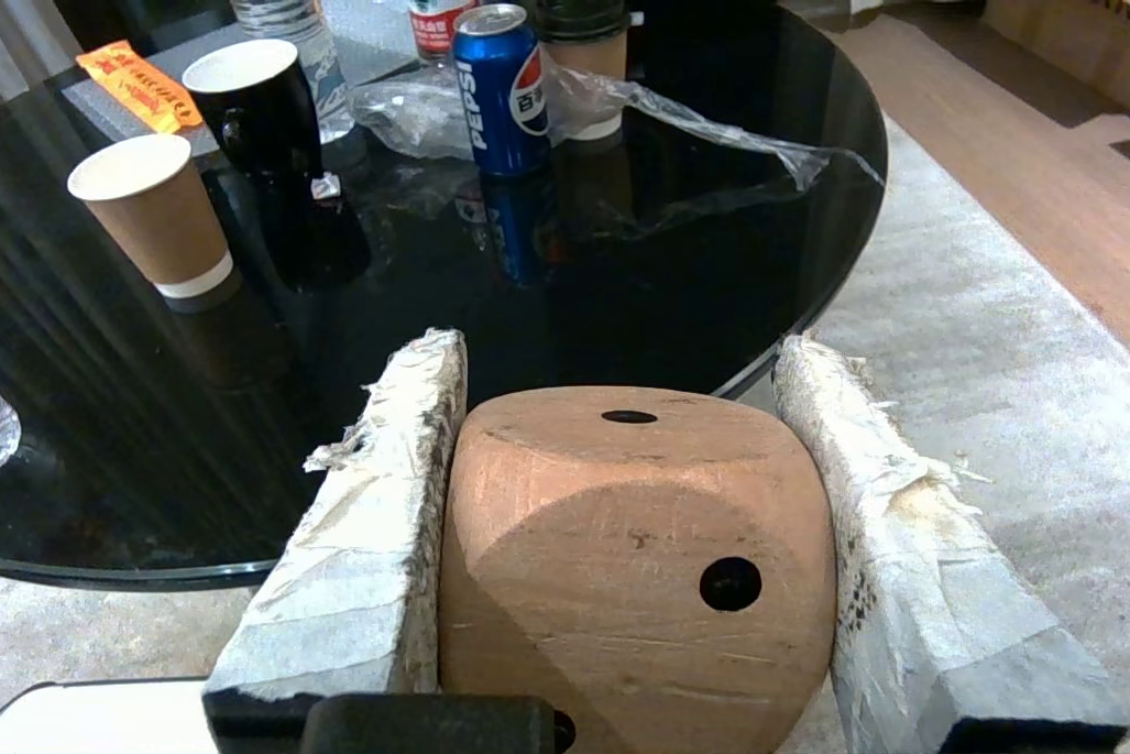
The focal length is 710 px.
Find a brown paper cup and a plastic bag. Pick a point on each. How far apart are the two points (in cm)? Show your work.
Brown paper cup: pixel (135, 183), depth: about 45.8 cm
Plastic bag: pixel (405, 106), depth: about 60.0 cm
Offset across the image: about 18.1 cm
Depth offset = 60.0 - 45.8 = 14.2 cm
Straight-line distance = sqrt(offset across the image^2 + depth offset^2) = sqrt(18.1^2 + 14.2^2) = 23.0 cm
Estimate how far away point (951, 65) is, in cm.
149.4
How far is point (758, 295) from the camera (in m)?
0.460
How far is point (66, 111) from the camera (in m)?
0.779
